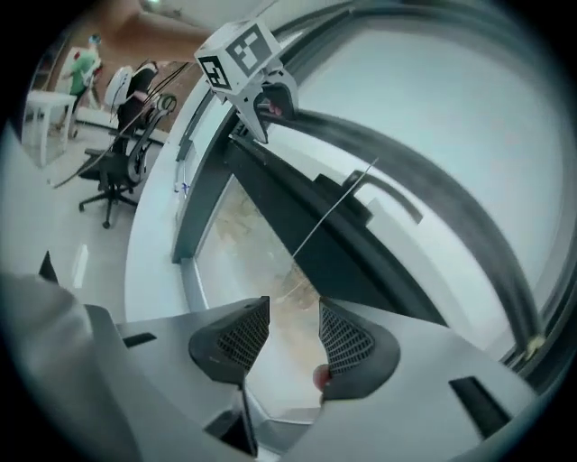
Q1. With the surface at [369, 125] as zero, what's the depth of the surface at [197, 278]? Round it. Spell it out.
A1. Fifteen inches

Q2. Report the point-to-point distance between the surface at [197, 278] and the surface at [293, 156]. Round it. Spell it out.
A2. Twenty-eight inches

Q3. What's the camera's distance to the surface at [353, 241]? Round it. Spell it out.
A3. Six inches

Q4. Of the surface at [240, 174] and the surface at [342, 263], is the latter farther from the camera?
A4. No

